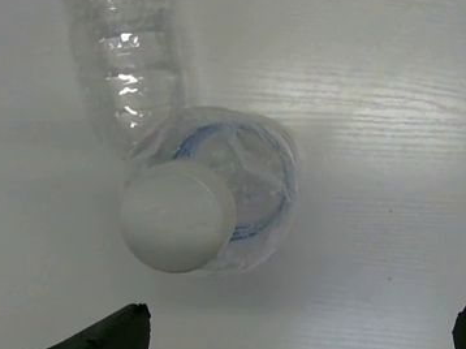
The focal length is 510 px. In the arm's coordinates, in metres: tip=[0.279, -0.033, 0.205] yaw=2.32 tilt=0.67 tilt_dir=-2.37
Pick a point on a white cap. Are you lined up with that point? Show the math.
White cap: at (177, 207)
Where the gripper would land if lowered straight down: (309, 211)
Gap right in the image ≈ -0.034 m
Gap up in the image ≈ 0.031 m
Image right, in the arm's axes = (cos(yaw), sin(yaw)) = (cos(2.32), sin(2.32)) = (-0.681, 0.732)
Image up, in the arm's axes = (-sin(yaw), cos(yaw)) = (-0.732, -0.681)
Move = gap right × image right + gap up × image up = -0.034 × (-0.681, 0.732) + 0.031 × (-0.732, -0.681) = (0.000, -0.046) m
New position = tip + move = (0.279, -0.033) + (0.000, -0.046) = (0.279, -0.079) m
Length of the move = √(0.000² + (-0.046)²) = 0.046 m
Lined up (within 0.02 m)? 0.046 ≥ 0.02, so no
